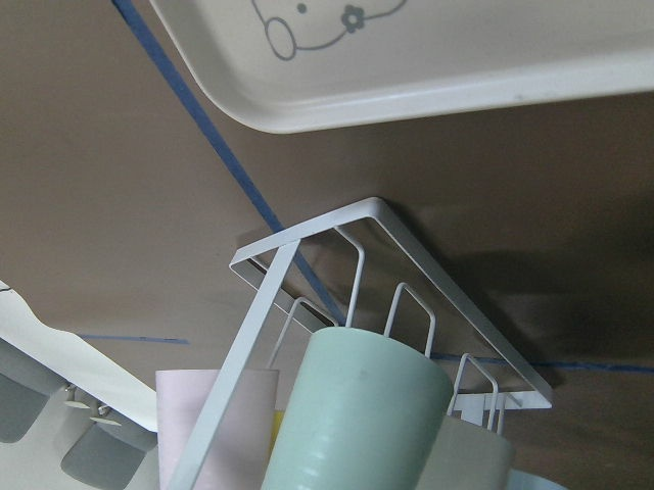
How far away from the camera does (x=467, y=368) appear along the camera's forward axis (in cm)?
37.2

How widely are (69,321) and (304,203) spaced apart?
42.0 centimetres

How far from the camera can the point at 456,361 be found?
0.369 m

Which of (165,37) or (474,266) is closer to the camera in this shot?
(165,37)

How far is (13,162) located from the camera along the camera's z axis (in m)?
0.337

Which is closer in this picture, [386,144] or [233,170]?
[386,144]

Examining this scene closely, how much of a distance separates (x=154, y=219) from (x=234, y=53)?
6.49 inches

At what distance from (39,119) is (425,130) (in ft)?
0.773

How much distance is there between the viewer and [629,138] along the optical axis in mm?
189

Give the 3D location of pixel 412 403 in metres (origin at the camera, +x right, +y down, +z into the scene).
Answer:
(0.036, 0.066, 0.201)

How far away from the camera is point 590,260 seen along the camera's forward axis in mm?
247

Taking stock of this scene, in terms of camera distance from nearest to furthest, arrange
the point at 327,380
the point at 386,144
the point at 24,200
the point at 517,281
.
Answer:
1. the point at 327,380
2. the point at 386,144
3. the point at 517,281
4. the point at 24,200

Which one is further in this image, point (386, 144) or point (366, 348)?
point (386, 144)

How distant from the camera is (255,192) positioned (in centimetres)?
28.3

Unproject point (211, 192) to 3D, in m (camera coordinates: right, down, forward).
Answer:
(-0.072, -0.035, 0.296)

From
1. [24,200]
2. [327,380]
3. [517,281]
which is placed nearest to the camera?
[327,380]

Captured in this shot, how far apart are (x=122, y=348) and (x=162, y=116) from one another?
41.7 centimetres

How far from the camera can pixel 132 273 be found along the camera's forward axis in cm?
41.5

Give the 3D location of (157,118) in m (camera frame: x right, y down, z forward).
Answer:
(-0.093, -0.071, 0.260)

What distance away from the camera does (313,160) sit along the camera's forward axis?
9.85 inches

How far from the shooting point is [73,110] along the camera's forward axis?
0.904 feet

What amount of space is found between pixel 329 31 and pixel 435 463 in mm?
208

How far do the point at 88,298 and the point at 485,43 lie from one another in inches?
17.95
